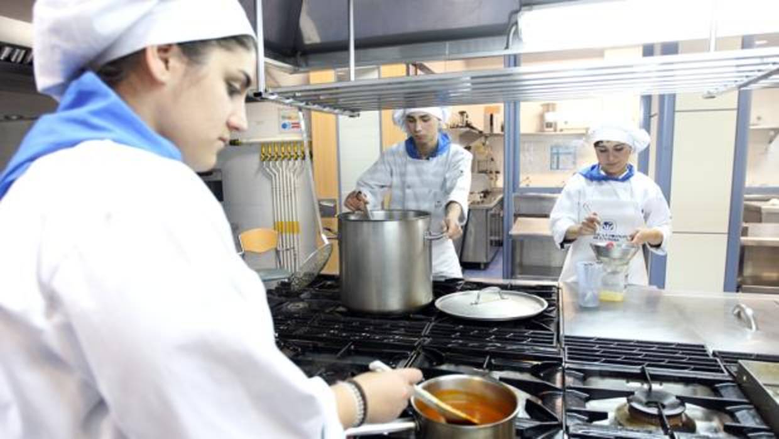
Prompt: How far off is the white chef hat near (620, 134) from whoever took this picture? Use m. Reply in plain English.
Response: Close to 2.98 metres.

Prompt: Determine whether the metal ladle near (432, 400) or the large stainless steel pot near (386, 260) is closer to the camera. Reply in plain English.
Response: The metal ladle is the nearer one.

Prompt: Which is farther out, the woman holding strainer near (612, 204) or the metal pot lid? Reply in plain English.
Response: The more distant is the woman holding strainer.

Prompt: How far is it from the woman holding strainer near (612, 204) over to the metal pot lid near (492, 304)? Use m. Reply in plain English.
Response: They're about 1.28 metres apart.

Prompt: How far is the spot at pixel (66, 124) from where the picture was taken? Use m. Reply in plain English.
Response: The camera is 1.09 metres from the spot at pixel (66, 124).

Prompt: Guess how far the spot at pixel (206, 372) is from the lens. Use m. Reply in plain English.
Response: Depth: 1.04 metres.

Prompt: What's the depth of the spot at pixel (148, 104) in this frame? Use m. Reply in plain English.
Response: Around 1.15 metres.

